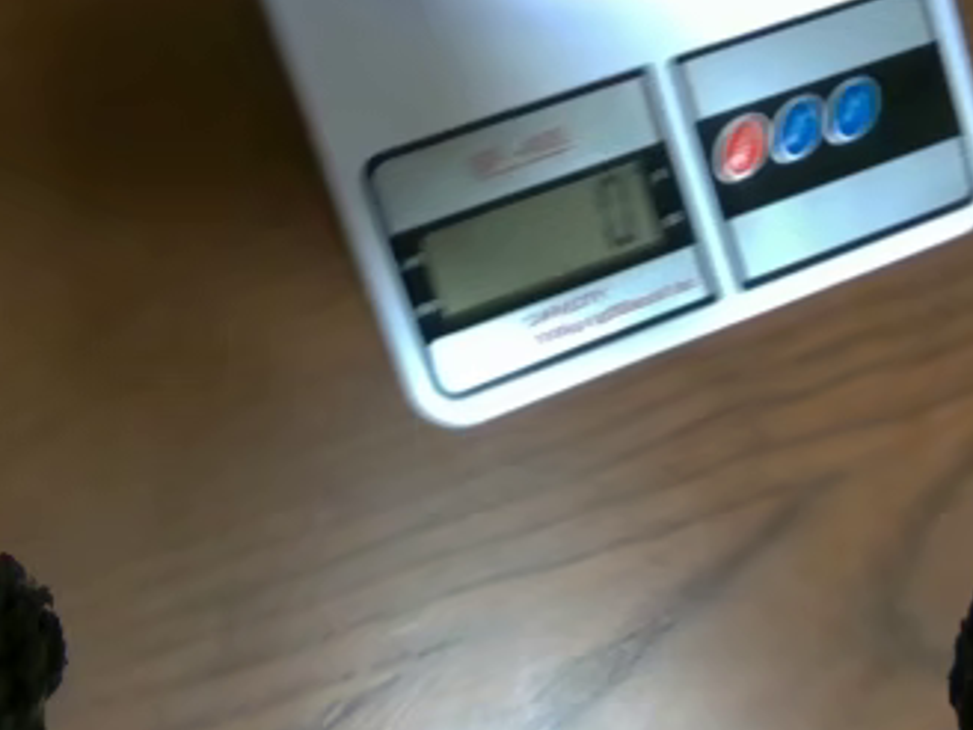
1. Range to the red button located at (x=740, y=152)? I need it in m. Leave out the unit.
0.220
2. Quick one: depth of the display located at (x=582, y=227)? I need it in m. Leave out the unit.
0.213
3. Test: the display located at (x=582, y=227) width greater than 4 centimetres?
No.
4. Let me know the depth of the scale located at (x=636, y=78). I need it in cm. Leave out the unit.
21.4
